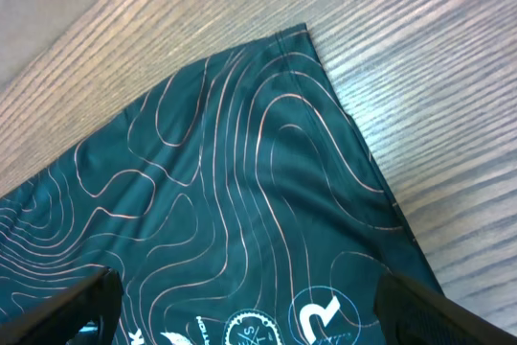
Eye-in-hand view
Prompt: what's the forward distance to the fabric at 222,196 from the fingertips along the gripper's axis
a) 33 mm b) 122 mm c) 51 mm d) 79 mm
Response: b) 122 mm

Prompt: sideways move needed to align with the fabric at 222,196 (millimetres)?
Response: Left: 19 mm.

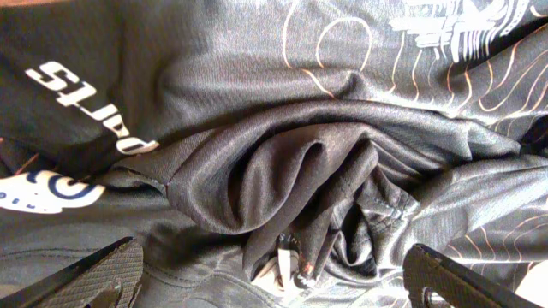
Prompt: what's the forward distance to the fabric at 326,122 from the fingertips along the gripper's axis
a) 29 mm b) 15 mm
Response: a) 29 mm

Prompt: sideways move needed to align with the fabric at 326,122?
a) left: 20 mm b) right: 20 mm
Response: b) right: 20 mm

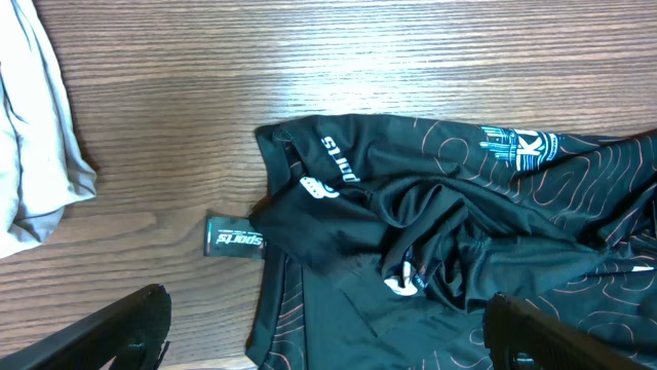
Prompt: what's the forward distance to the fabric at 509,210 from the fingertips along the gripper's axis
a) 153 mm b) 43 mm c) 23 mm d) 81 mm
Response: a) 153 mm

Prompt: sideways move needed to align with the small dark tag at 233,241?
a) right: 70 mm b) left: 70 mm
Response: b) left: 70 mm

